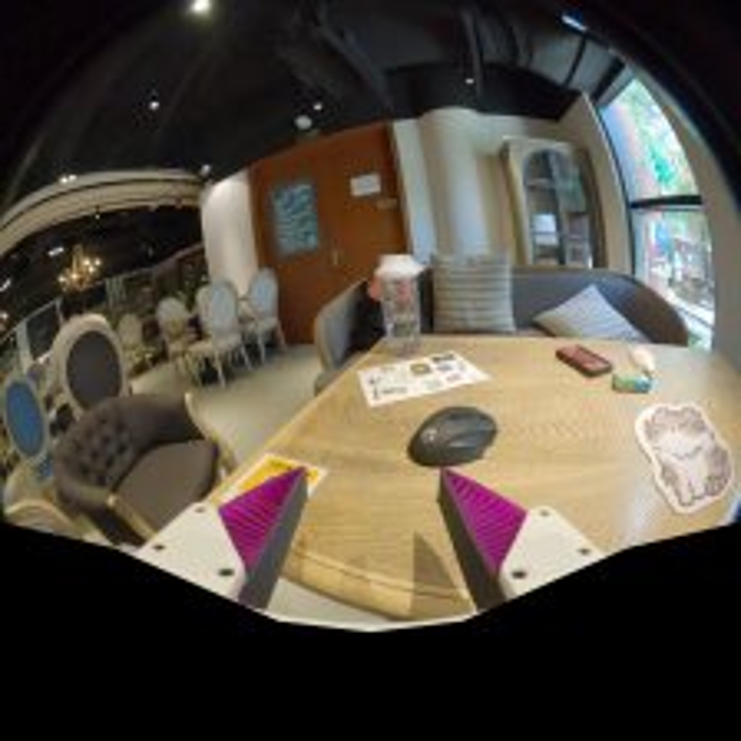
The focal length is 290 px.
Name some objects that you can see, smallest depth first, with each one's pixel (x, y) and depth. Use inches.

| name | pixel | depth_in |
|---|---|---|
| black computer mouse | [454, 435] | 12.6 |
| yellow card | [269, 468] | 13.8 |
| white printed paper | [438, 372] | 21.6 |
| clear plastic bottle | [398, 286] | 23.0 |
| striped cushion | [587, 312] | 43.6 |
| striped cushion | [471, 292] | 54.8 |
| white wooden chair | [216, 302] | 98.7 |
| white printed paper | [362, 186] | 105.9 |
| white wooden chair | [170, 315] | 116.0 |
| white wooden chair | [259, 309] | 126.2 |
| white wooden chair | [130, 325] | 131.5 |

